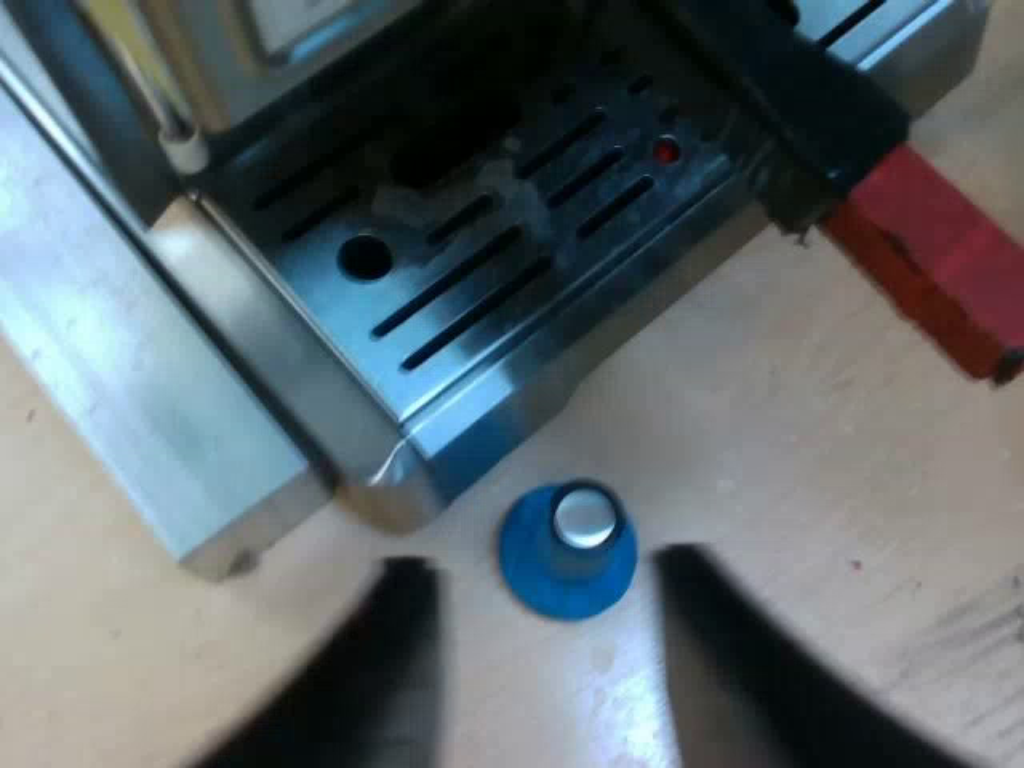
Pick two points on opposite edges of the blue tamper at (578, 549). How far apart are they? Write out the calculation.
Real span ≈ 5.1 cm
Opposite edges: (498, 567), (635, 538)
Span in the image = √((635 − 498)² + (567 − 538)²) = 140 px
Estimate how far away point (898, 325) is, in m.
0.394
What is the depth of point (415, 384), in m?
0.318
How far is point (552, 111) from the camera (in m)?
0.353
